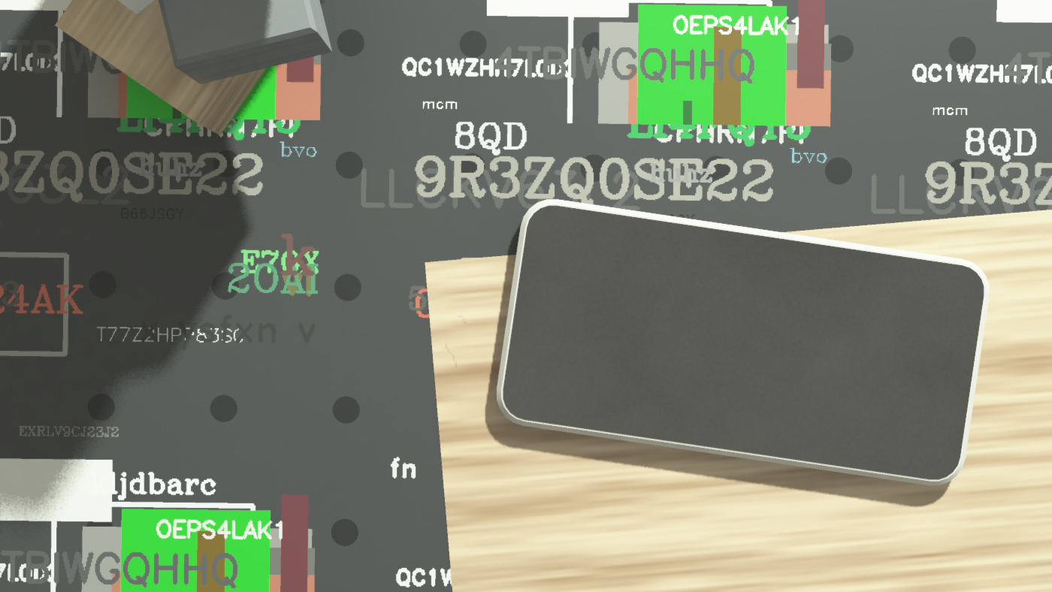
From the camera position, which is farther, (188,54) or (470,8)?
(470,8)

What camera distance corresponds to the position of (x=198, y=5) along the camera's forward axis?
502 millimetres

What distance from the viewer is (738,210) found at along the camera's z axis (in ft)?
1.940

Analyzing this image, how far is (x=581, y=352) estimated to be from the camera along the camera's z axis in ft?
1.911

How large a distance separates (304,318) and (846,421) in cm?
17.2

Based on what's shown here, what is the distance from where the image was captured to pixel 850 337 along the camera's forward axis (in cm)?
58.3

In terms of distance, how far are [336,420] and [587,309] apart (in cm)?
8.6

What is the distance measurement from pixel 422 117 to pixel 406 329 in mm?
67

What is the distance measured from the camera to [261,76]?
1.939 feet

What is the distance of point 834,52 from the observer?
592mm

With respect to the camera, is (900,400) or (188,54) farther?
(900,400)

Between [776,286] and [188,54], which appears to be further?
[776,286]

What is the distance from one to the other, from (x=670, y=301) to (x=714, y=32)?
0.283 feet

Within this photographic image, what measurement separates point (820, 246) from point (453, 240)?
4.51 inches

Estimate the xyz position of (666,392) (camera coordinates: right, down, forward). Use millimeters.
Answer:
(43, 30, 583)

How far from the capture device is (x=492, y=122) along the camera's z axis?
1.940ft

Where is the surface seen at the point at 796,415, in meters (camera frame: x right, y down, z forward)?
(0.084, 0.037, 0.583)

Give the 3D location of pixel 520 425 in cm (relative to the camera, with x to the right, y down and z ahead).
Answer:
(-0.2, 4.1, 59.1)

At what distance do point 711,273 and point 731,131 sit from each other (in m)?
0.046

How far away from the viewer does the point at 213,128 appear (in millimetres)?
574

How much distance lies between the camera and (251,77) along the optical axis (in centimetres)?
57.9
